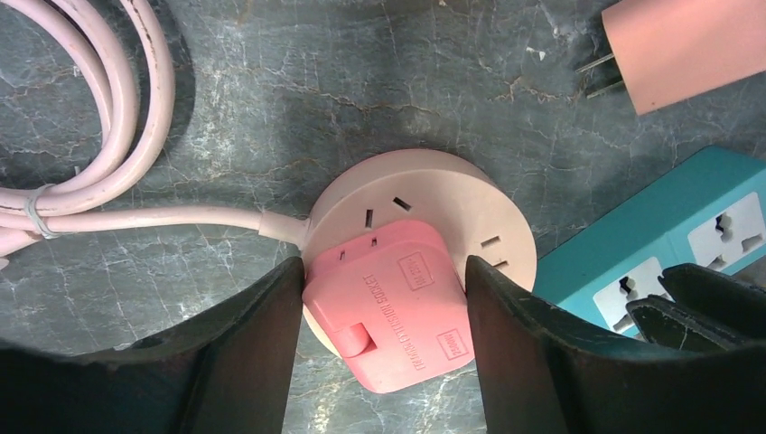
Input: Suppose the teal power strip got nudged directly away from the plug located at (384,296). Would it move to the right or left in the image?
Output: Right.
Input: Which way, left or right, should a helper shove the teal power strip, as seen by the camera, so the gap between it and the gripper shrinks?
Output: Left.
